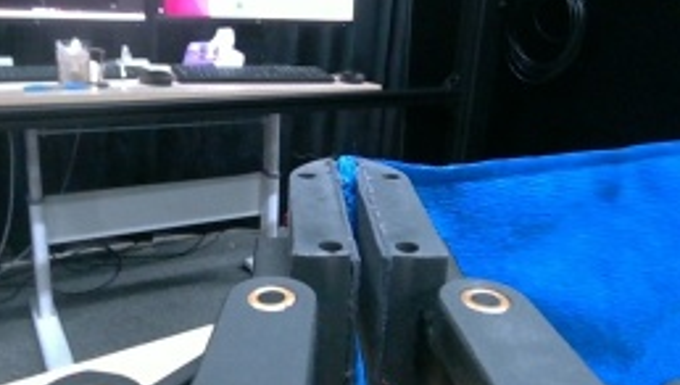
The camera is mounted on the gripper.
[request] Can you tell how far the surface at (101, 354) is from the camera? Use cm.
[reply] It's 150.1 cm away.
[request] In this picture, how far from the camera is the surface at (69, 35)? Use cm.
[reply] Its depth is about 165.3 cm.
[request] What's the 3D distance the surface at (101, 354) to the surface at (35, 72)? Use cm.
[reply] I'd say 75.8 cm.
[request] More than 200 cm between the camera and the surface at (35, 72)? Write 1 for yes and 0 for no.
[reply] 0
